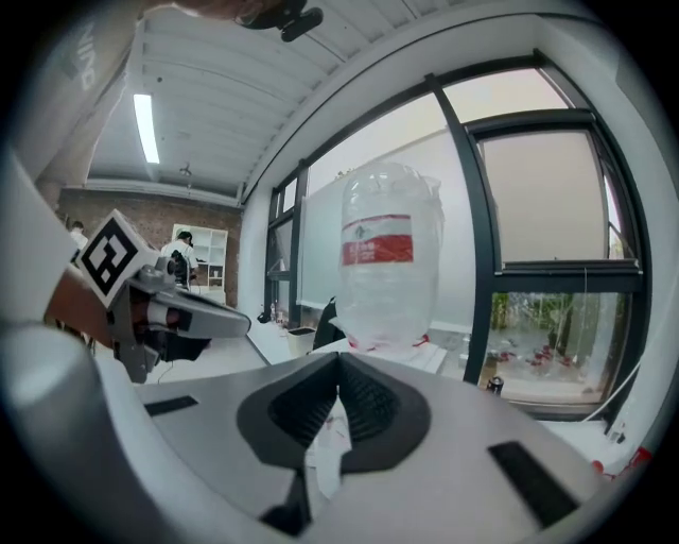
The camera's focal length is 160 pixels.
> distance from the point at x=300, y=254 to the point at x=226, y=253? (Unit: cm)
~214.7 centimeters
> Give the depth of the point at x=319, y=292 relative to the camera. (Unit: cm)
~154.9 centimeters
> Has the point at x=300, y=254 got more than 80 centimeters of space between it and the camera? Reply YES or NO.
YES
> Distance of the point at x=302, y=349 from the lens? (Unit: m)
~1.225 meters
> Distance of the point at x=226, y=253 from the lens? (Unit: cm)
~284.0 centimeters
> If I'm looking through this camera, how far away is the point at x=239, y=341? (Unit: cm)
~221.5 centimeters
